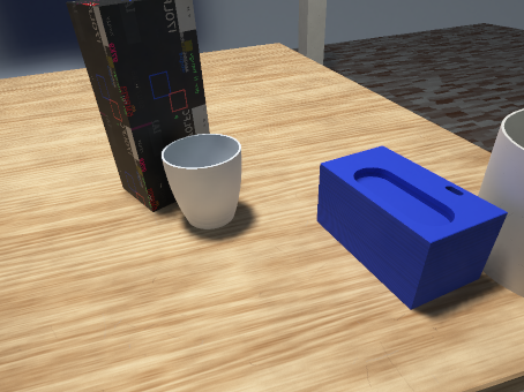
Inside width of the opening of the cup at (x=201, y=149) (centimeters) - 8.0 cm
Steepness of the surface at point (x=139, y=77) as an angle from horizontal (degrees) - 90 degrees
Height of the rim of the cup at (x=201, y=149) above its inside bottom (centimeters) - 8.2 cm
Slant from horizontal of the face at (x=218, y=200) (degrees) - 81 degrees
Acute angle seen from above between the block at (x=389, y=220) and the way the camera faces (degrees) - 24 degrees
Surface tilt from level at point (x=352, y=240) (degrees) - 90 degrees
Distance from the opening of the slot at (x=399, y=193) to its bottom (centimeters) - 1.0 cm
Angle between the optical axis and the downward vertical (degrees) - 58 degrees
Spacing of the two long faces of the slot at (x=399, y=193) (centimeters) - 3.8 cm
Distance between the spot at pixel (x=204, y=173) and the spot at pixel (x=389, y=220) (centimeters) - 17.4 cm
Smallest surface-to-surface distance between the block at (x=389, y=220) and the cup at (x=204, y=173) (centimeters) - 8.2 cm
